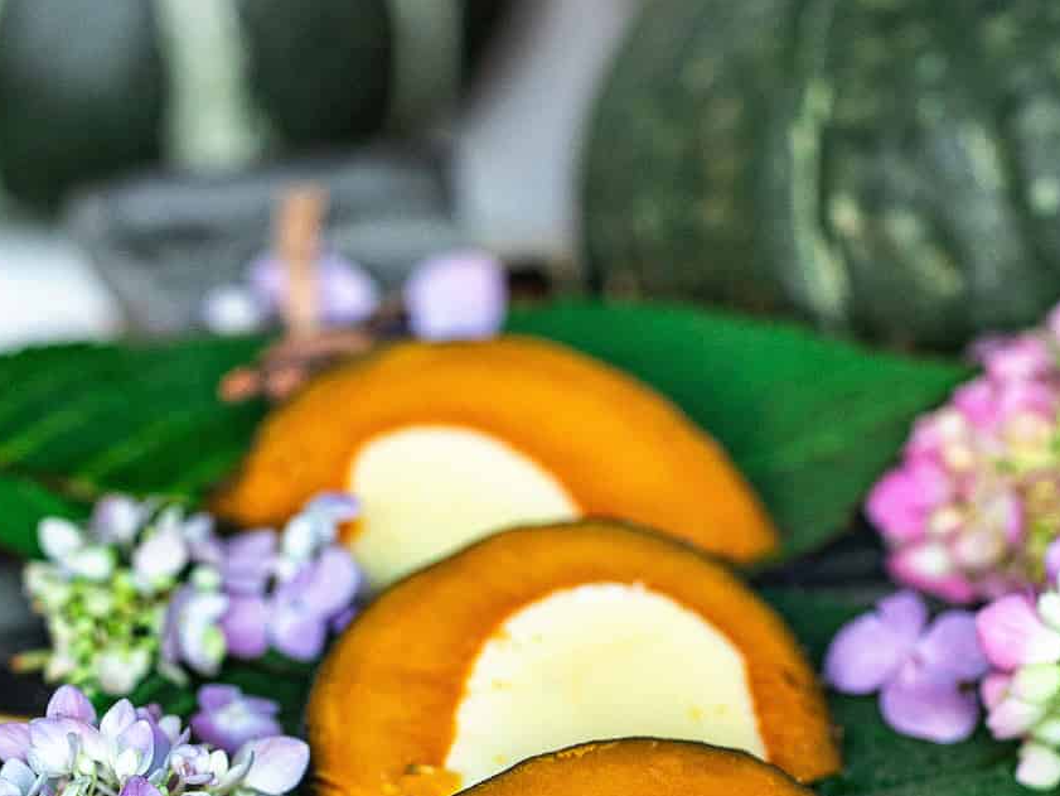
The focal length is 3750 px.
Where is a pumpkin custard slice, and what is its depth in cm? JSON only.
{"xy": [490, 456], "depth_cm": 64.1}
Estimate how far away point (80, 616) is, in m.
0.613
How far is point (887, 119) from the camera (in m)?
0.718
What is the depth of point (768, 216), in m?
0.744
